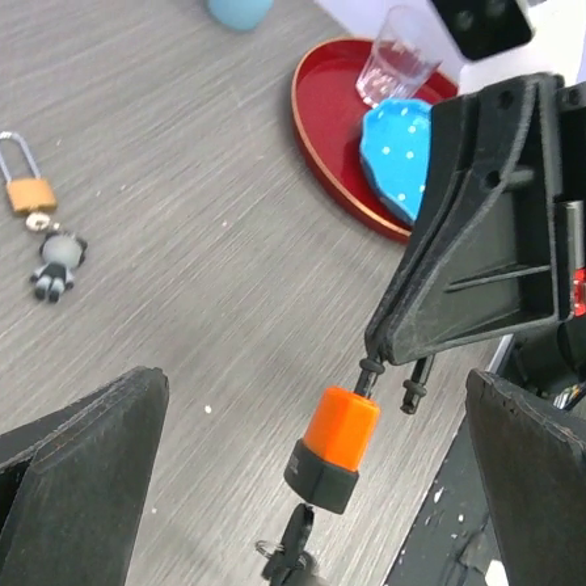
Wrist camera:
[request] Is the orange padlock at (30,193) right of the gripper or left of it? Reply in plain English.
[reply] That's left.
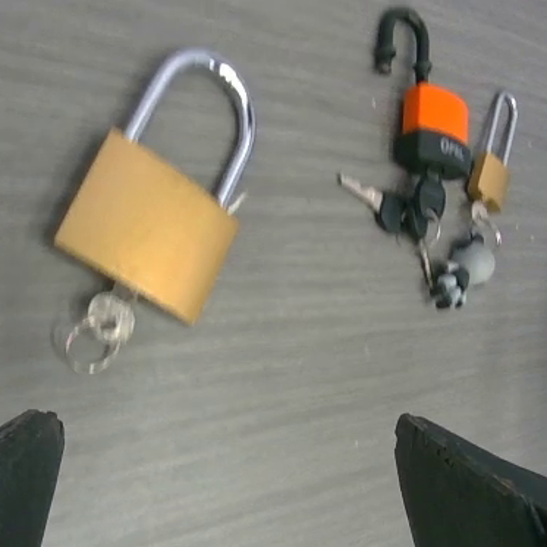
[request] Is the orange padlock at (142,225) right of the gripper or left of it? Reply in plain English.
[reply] That's left.
